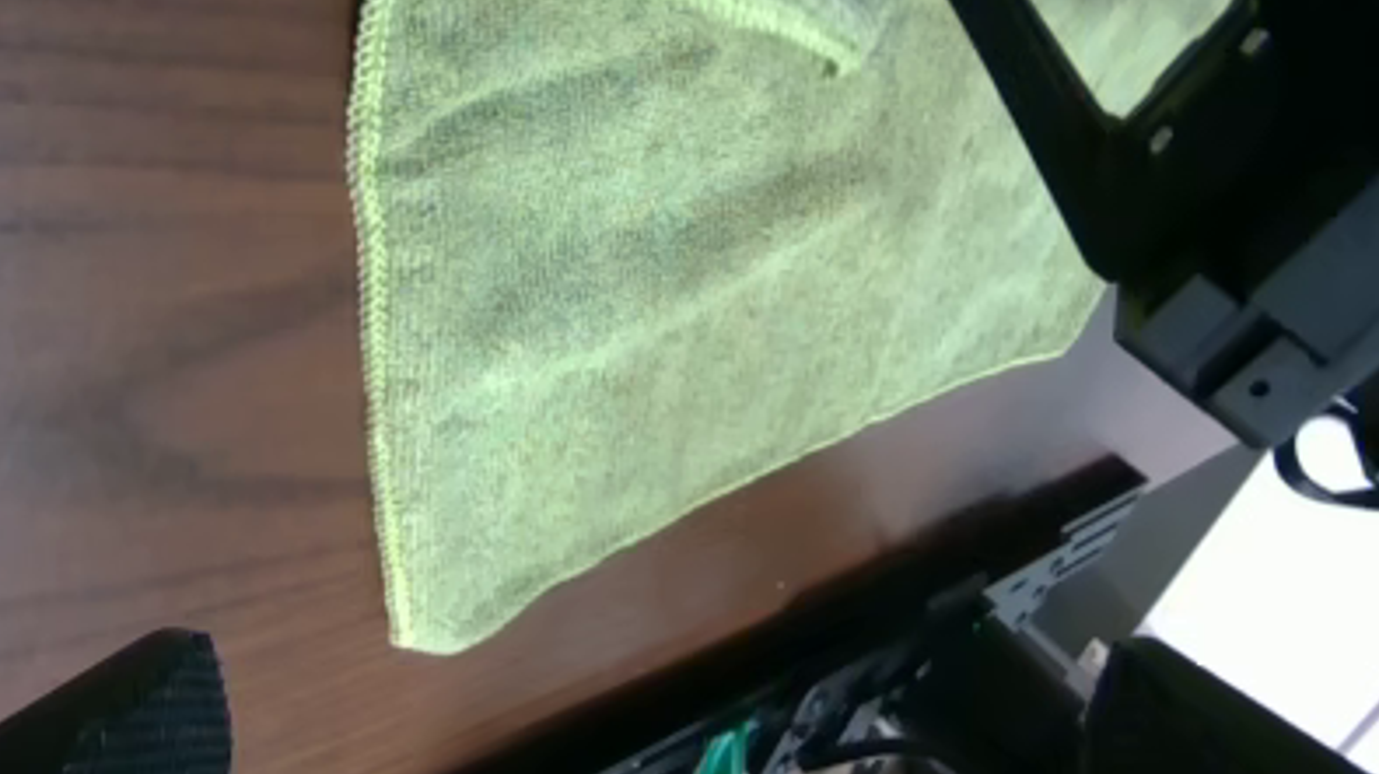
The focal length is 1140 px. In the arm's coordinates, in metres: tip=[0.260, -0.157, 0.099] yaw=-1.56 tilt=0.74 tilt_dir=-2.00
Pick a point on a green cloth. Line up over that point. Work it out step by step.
Green cloth: at (712, 236)
Spot straight below the gripper: (127, 100)
Error right in the image ≈ 0.109 m
Error up in the image ≈ -0.077 m
Image right, in the arm's axes = (cos(yaw), sin(yaw)) = (cos(-1.56), sin(-1.56)) = (0.011, -1.000)
Image up, in the arm's axes = (-sin(yaw), cos(yaw)) = (1.000, 0.011)
Move = error right · image right + error up · image up = 0.109 · (0.011, -1.000) + (-0.077) · (1.000, 0.011) = (-0.076, -0.110) m
New position = tip + move = (0.260, -0.157) + (-0.076, -0.110) = (0.184, -0.267) m
Length of the move = √((-0.076)² + (-0.110)²) = 0.134 m
Already lined up (within 0.02 m)? 0.134 ≥ 0.02, so no
